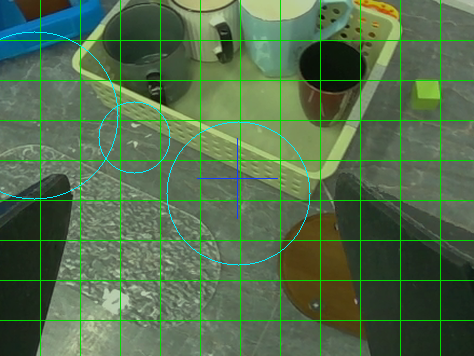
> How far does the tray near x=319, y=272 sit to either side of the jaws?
10.4 cm right
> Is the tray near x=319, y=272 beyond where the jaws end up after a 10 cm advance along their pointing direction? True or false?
False
